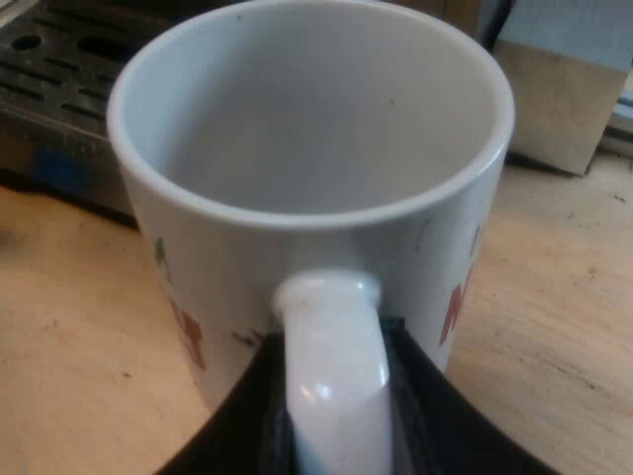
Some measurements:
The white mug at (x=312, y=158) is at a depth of 18.0 cm.
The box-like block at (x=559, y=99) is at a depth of 35.9 cm.
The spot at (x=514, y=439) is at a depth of 28.3 cm.
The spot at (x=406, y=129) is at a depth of 16.1 cm.
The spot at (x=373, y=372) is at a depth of 9.0 cm.
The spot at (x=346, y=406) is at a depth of 8.6 cm.
